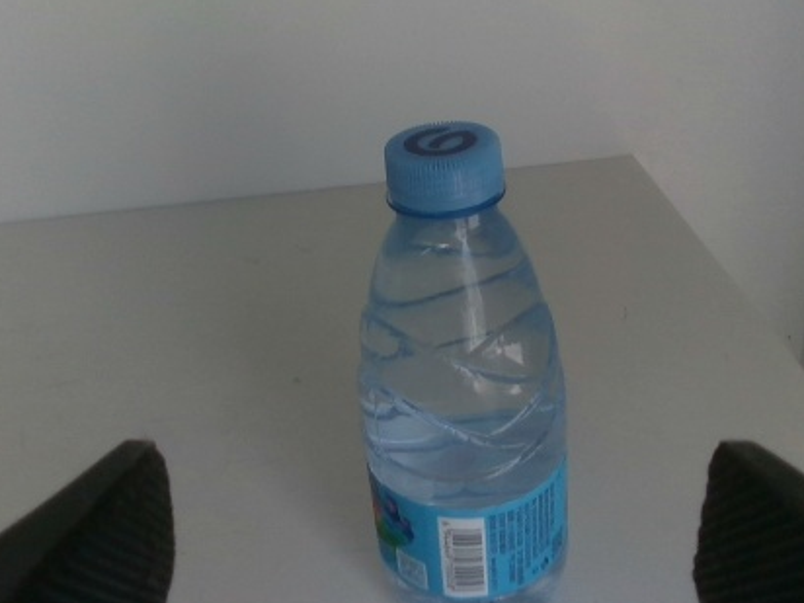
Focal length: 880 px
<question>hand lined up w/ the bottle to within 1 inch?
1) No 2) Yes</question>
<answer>1</answer>
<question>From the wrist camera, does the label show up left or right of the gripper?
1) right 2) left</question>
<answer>1</answer>
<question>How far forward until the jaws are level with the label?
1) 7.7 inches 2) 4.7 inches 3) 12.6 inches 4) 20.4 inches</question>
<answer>2</answer>
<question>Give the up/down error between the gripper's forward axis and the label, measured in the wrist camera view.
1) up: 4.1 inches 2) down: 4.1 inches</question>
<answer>2</answer>
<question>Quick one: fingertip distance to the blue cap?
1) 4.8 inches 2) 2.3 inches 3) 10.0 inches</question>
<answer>1</answer>
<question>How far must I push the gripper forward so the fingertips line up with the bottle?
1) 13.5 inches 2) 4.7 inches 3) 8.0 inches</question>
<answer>2</answer>
